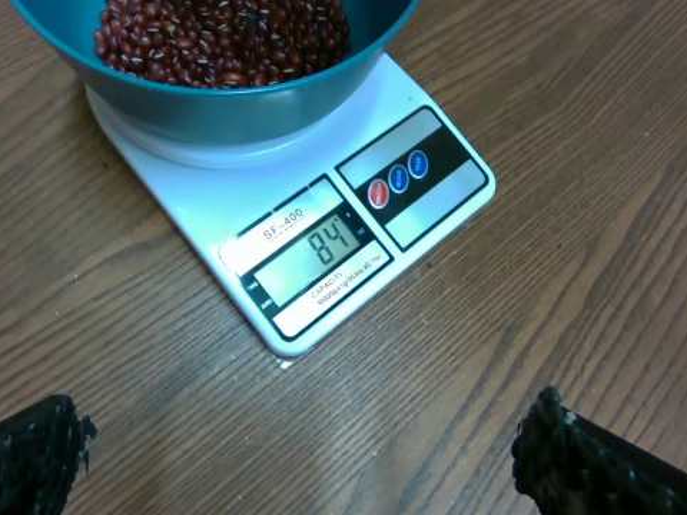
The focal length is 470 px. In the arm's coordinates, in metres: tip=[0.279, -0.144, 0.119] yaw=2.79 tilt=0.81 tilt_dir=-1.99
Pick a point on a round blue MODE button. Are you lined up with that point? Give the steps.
Round blue MODE button: at (417, 158)
Going straight down, the gripper lands at: (285, 425)
Offset right in the picture ≈ 0.065 m
Offset up in the picture ≈ 0.134 m
Picture right, in the arm's axes = (cos(yaw), sin(yaw)) = (cos(2.79), sin(2.79)) = (-0.939, 0.344)
Picture up, in the arm's axes = (-sin(yaw), cos(yaw)) = (-0.344, -0.939)
Move = offset right · picture right + offset up · picture up = 0.065 · (-0.939, 0.344) + 0.134 · (-0.344, -0.939) = (-0.107, -0.103) m
Target = tip + move = (0.279, -0.144) + (-0.107, -0.103) = (0.172, -0.247) m
Distance to move = √((-0.107)² + (-0.103)²) = 0.149 m
Lined up (within 0.02 m)? 0.149 ≥ 0.02, so no
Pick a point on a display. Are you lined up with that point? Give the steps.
Display: at (322, 248)
Going straight down, the gripper lands at: (285, 425)
Offset right in the picture ≈ 0.015 m
Offset up in the picture ≈ 0.082 m
Picture right, in the arm's axes = (cos(yaw), sin(yaw)) = (cos(2.79), sin(2.79)) = (-0.939, 0.344)
Picture up, in the arm's axes = (-sin(yaw), cos(yaw)) = (-0.344, -0.939)
Move = offset right · picture right + offset up · picture up = 0.015 · (-0.939, 0.344) + 0.082 · (-0.344, -0.939) = (-0.042, -0.072) m
Target = tip + move = (0.279, -0.144) + (-0.042, -0.072) = (0.237, -0.216) m
Distance to move = √((-0.042)² + (-0.072)²) = 0.083 m
Lined up (within 0.02 m)? 0.083 ≥ 0.02, so no
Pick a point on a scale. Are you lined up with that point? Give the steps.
Scale: at (309, 212)
Going straight down, the gripper lands at: (285, 425)
Offset right in the picture ≈ 0.008 m
Offset up in the picture ≈ 0.099 m
Picture right, in the arm's axes = (cos(yaw), sin(yaw)) = (cos(2.79), sin(2.79)) = (-0.939, 0.344)
Picture up, in the arm's axes = (-sin(yaw), cos(yaw)) = (-0.344, -0.939)
Move = offset right · picture right + offset up · picture up = 0.008 · (-0.939, 0.344) + 0.099 · (-0.344, -0.939) = (-0.042, -0.090) m
Target = tip + move = (0.279, -0.144) + (-0.042, -0.090) = (0.237, -0.234) m
Distance to move = √((-0.042)² + (-0.090)²) = 0.099 m
Lined up (within 0.02 m)? 0.099 ≥ 0.02, so no
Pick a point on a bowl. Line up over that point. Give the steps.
Bowl: at (248, 115)
Going straight down, the gripper lands at: (285, 425)
Offset right in the picture ≈ -0.020 m
Offset up in the picture ≈ 0.106 m
Picture right, in the arm's axes = (cos(yaw), sin(yaw)) = (cos(2.79), sin(2.79)) = (-0.939, 0.344)
Picture up, in the arm's axes = (-sin(yaw), cos(yaw)) = (-0.344, -0.939)
Move = offset right · picture right + offset up · picture up = -0.020 · (-0.939, 0.344) + 0.106 · (-0.344, -0.939) = (-0.018, -0.106) m
Target = tip + move = (0.279, -0.144) + (-0.018, -0.106) = (0.261, -0.250) m
Distance to move = √((-0.018)² + (-0.106)²) = 0.108 m
Lined up before moving (within 0.02 m)? 0.108 ≥ 0.02, so no
